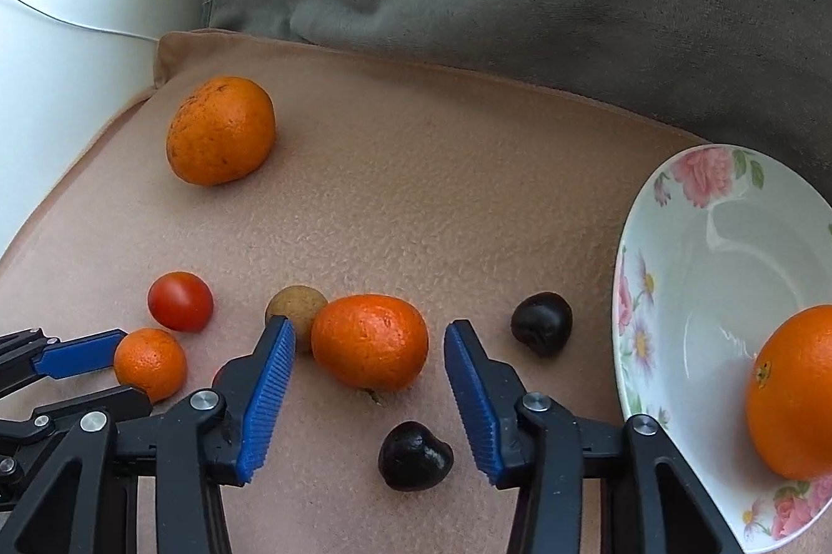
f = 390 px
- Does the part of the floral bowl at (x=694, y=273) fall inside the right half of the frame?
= yes
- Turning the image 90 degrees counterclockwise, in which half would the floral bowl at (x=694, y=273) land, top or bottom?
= top
